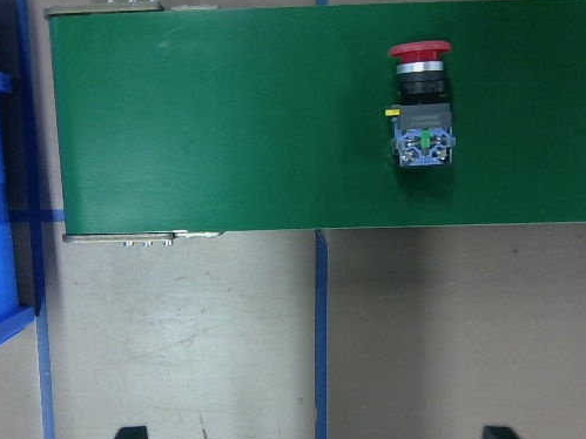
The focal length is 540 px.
The depth gap between point (280, 119) and the farther point (335, 362) is 3.3 in.
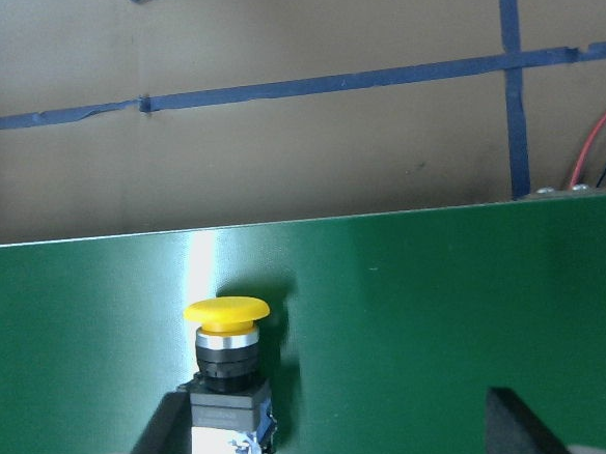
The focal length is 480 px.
The depth gap between point (585, 238) and the farther point (328, 103) is 3.8 in.
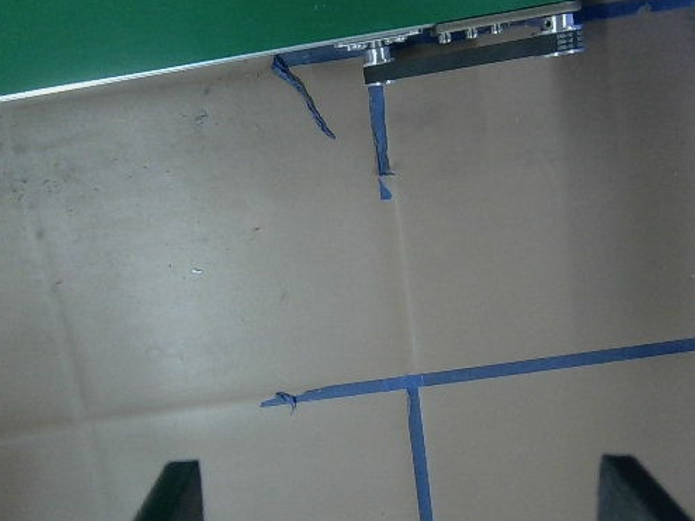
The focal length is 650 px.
The depth gap between point (256, 2) and the farther point (226, 427) is 5.9 in.
